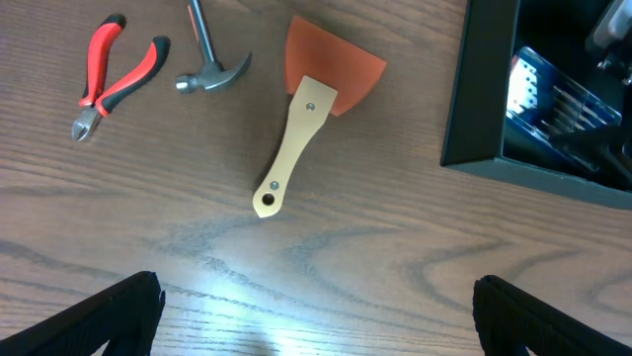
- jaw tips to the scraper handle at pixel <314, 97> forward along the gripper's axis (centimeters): 21
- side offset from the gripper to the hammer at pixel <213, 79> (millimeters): left 89
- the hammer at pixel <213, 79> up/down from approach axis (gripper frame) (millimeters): up 28
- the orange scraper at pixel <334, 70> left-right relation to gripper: right
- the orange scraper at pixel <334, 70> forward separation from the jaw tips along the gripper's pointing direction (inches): 9
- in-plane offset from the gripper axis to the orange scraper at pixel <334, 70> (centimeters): right 1, up 3
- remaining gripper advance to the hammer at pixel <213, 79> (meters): 0.21
